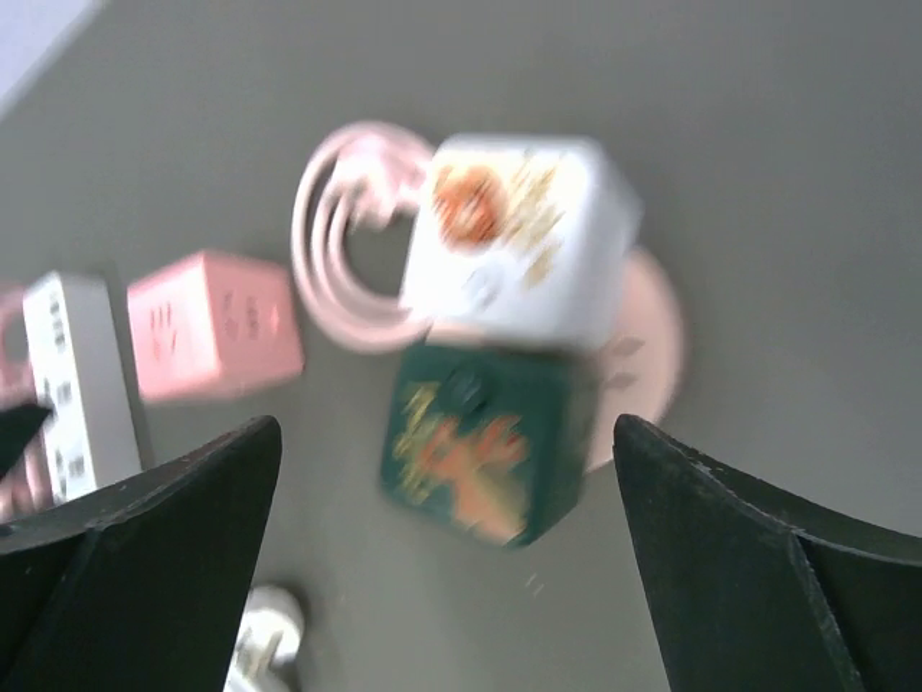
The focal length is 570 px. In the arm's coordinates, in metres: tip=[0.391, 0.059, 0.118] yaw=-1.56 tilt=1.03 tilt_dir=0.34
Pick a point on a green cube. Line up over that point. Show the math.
Green cube: pixel (491, 426)
Spot straight below the gripper: (480, 423)
Gap right in the picture ≈ 0.003 m
Gap up in the picture ≈ -0.001 m
Picture right, in the arm's axes = (cos(yaw), sin(yaw)) = (cos(-1.56), sin(-1.56)) = (0.011, -1.000)
Picture up, in the arm's axes = (-sin(yaw), cos(yaw)) = (1.000, 0.011)
Move = gap right × picture right + gap up × picture up = 0.003 × (0.011, -1.000) + (-0.001) × (1.000, 0.011) = (-0.001, -0.003) m
Target = tip + move = (0.391, 0.059) + (-0.001, -0.003) = (0.390, 0.056) m
Distance to move = √((-0.001)² + (-0.003)²) = 0.003 m
Lined up before moving (within 0.02 m)? 0.003 < 0.02, so yes
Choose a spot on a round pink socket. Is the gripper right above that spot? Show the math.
Round pink socket: pixel (641, 359)
Spot straight below the gripper: (480, 423)
Gap right in the picture ≈ 0.035 m
Gap up in the picture ≈ 0.022 m
Picture right, in the arm's axes = (cos(yaw), sin(yaw)) = (cos(-1.56), sin(-1.56)) = (0.011, -1.000)
Picture up, in the arm's axes = (-sin(yaw), cos(yaw)) = (1.000, 0.011)
Move = gap right × picture right + gap up × picture up = 0.035 × (0.011, -1.000) + 0.022 × (1.000, 0.011) = (0.022, -0.035) m
Target = tip + move = (0.391, 0.059) + (0.022, -0.035) = (0.413, 0.024) m
Distance to move = √(0.022² + (-0.035)²) = 0.041 m
Lined up (within 0.02 m)? 0.041 ≥ 0.02, so no
